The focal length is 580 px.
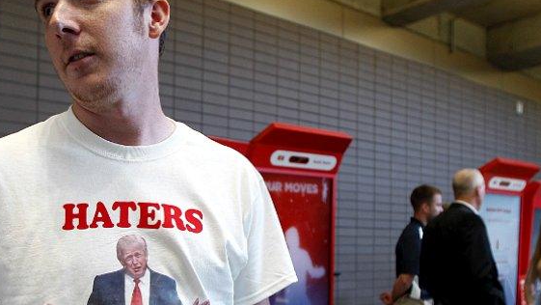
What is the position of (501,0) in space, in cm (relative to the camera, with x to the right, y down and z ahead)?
(252, -165, 648)

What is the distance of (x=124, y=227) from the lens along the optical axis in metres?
0.83

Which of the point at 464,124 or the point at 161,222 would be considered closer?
the point at 161,222

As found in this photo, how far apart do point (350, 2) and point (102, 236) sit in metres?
5.26

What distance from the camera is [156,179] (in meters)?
0.88

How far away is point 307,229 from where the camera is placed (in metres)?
3.44

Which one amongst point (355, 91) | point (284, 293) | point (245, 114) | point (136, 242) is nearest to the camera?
point (136, 242)

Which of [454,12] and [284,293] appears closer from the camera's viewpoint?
[284,293]

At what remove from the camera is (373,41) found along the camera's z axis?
5.96 m

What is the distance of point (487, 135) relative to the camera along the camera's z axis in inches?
287

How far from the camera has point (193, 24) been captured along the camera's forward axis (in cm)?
451

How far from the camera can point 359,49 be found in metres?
5.79

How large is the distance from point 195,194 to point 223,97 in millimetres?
3807

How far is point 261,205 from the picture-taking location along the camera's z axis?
3.36 feet

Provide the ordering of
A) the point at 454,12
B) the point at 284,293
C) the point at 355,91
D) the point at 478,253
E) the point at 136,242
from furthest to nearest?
the point at 454,12 > the point at 355,91 > the point at 284,293 > the point at 478,253 > the point at 136,242

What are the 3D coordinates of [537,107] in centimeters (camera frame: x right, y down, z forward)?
(375, -62, 827)

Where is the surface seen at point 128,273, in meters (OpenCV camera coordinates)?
(-0.20, 0.17, 0.80)

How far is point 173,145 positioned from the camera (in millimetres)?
939

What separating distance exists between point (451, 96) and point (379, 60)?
52.5 inches

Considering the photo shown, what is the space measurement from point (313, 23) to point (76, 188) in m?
4.81

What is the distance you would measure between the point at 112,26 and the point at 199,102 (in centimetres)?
366

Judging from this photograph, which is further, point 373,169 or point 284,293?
point 373,169

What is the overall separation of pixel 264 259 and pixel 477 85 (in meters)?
6.79
